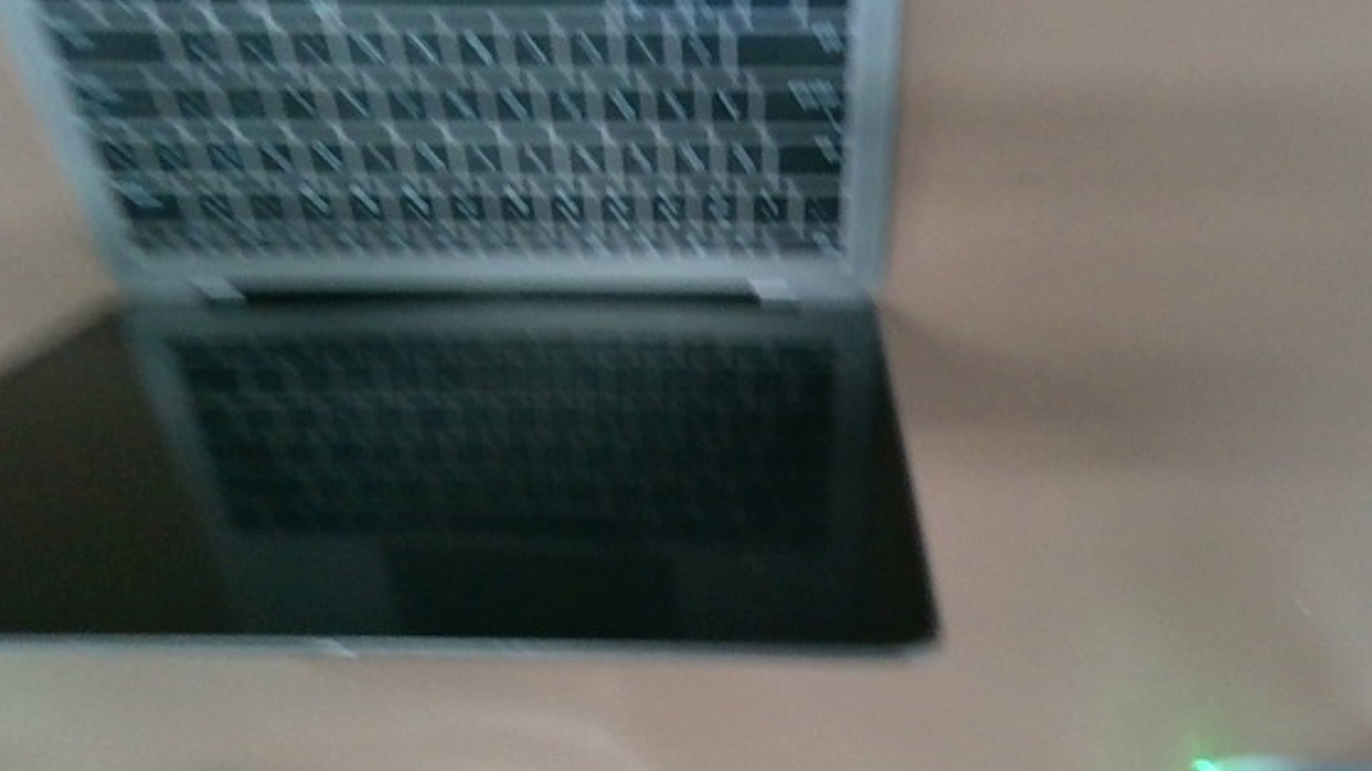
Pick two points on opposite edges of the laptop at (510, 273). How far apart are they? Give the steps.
True size ≈ 29.9 cm
Opposite edges: (114, 273), (880, 273)
Size in pixels = 880 − 114 = 766 px
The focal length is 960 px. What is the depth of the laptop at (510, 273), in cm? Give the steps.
Distance from the camera = focal length × true size / size in pixels = 960 × 29.9 / 766 = 37.5 cm
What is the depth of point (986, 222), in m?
0.37
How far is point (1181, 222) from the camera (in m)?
0.37
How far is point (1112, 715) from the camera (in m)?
0.53
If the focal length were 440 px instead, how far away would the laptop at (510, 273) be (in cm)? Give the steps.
Distance from the camera = focal length × true size / size in pixels = 440 × 29.9 / 766 = 17.2 cm
